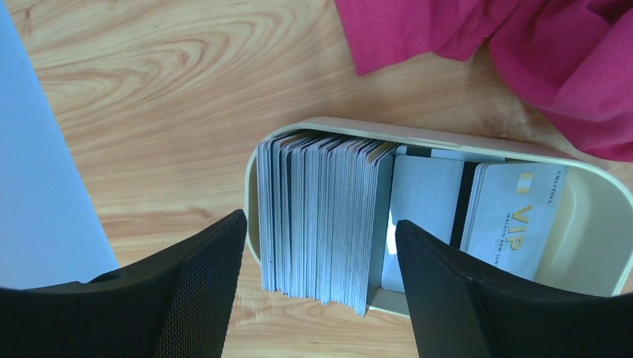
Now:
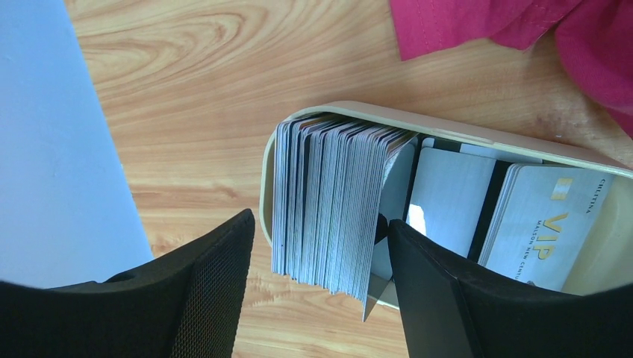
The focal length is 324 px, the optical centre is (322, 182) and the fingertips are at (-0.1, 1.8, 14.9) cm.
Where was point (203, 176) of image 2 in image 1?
[175, 199]
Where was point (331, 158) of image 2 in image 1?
[314, 172]
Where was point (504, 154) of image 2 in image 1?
[471, 156]
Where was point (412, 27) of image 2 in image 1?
[365, 44]
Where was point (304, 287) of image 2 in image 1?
[287, 301]
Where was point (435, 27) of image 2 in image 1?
[385, 44]
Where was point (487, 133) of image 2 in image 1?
[449, 137]
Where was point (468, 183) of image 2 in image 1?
[441, 184]
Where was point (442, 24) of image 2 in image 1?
[391, 41]
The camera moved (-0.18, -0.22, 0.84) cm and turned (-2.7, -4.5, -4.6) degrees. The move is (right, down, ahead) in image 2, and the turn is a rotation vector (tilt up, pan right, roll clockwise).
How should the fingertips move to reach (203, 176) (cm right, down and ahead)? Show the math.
In image 1: (175, 199)
Lens distortion: small
Without the rotation = (175, 199) rotated by (2.7, 4.5, 4.6) degrees = (204, 173)
Parallax in y = 173 − 176 = -3 px, too small to triangulate
Depth ≈ 25.6 cm
Right of the camera = (x − centre x) × depth ÷ focal length = (203 − 322) × 25.6 ÷ 324 = -9.4 cm
Down from the camera = (y − centre y) × depth ÷ focal length = (176 − 182) × 25.6 ÷ 324 = -0.5 cm
From the fingertips = (right, down, depth) − fingertips = (-9.4, -0.5, 25.6) − (-0.1, 1.8, 14.9) = (-9.3, -2.3, 10.7) cm
Is that point where the fingertips would close? no
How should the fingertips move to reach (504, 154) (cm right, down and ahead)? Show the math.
In image 1: (471, 156)
Lens distortion: small
Without the rotation = (471, 156) rotated by (2.7, 4.5, 4.6) degrees = (506, 153)
Parallax in x = 506 − 504 = 2 px, too small to triangulate
Depth ≈ 14.3 cm
Right of the camera ≈ 8.2 cm
Down from the camera ≈ -1.2 cm
From the fingertips = (right, down, depth) − fingertips = (8.2, -1.2, 14.3) − (-0.1, 1.8, 14.9) = (8.3, -3.0, -0.6) cm
Is that point where the fingertips would close? no
